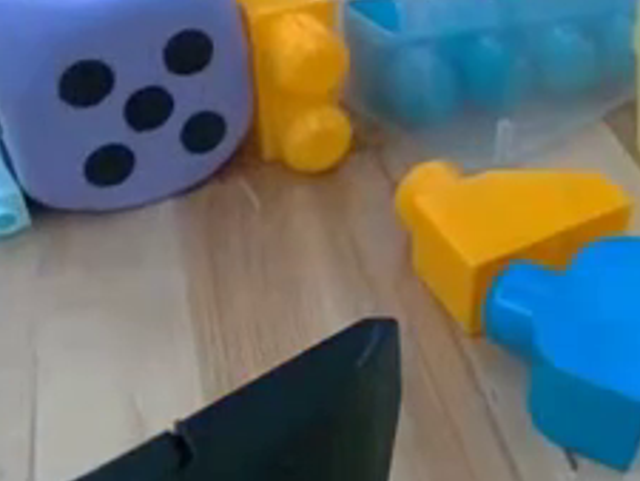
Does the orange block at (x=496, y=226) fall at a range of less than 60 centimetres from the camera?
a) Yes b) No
a) Yes

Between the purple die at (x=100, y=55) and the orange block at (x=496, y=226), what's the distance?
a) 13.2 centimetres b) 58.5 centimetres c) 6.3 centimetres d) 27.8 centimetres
a) 13.2 centimetres

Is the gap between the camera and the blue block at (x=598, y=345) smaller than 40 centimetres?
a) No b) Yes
b) Yes

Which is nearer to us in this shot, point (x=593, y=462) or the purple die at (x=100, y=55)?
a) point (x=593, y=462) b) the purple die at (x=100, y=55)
a) point (x=593, y=462)

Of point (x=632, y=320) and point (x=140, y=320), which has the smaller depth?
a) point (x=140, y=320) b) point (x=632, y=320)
b) point (x=632, y=320)

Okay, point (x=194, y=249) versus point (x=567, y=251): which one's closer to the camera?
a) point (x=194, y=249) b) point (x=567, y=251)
b) point (x=567, y=251)

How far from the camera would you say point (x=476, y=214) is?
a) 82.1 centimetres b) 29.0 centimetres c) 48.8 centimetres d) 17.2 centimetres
b) 29.0 centimetres

